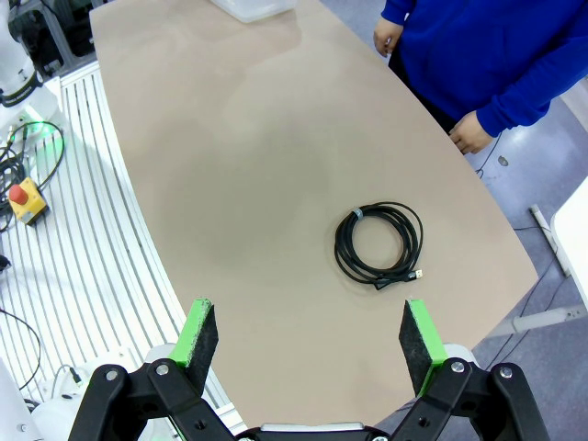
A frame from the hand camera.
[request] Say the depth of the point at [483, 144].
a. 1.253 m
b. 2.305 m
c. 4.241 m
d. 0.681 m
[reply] d
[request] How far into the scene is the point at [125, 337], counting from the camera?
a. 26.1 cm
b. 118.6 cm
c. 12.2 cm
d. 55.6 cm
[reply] d
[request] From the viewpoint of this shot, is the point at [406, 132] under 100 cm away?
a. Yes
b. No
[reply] a
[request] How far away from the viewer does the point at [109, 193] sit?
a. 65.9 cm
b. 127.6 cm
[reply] a
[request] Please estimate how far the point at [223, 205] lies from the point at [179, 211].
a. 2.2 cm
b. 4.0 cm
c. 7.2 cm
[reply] c
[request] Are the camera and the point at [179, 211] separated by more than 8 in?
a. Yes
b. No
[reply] a
